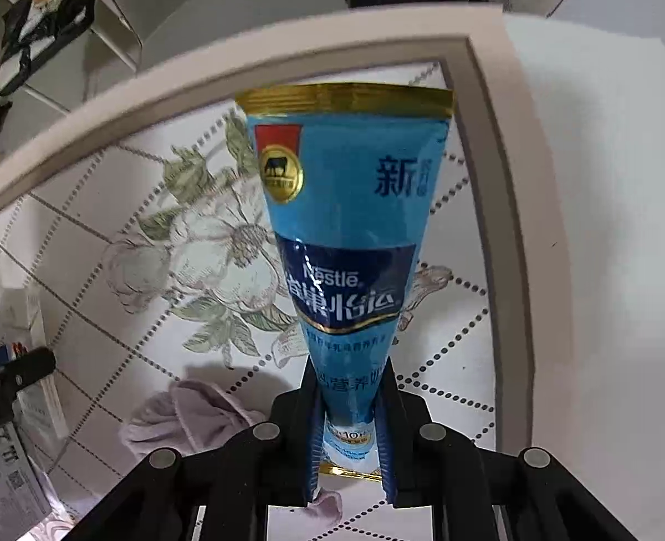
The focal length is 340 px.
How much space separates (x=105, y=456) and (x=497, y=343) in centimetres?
27.7

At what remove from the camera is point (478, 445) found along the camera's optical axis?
16.1cm

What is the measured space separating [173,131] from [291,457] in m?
0.178

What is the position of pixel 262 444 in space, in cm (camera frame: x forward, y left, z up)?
(7.2, 1.7, -4.1)

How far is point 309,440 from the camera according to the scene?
0.077 metres

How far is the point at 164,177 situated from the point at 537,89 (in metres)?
0.217

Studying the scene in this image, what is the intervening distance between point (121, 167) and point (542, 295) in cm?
25.1

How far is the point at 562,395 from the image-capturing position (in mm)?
154

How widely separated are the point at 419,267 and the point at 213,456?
4.86 inches

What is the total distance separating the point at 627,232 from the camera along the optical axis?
0.480 ft

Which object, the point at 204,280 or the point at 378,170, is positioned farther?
the point at 204,280

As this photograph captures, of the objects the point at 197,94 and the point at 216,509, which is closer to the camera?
the point at 216,509

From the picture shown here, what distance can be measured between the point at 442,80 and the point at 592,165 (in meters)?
0.100

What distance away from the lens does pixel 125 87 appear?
17.1 centimetres

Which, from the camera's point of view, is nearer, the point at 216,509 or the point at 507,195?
the point at 216,509

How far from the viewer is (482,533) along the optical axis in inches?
1.67

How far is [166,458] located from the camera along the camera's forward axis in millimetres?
66

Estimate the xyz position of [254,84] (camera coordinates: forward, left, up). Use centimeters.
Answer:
(16.4, 4.3, 10.1)

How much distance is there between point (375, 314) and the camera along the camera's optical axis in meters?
0.068

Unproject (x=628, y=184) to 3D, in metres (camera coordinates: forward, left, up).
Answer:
(0.145, -0.179, 0.054)

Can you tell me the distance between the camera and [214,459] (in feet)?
0.234
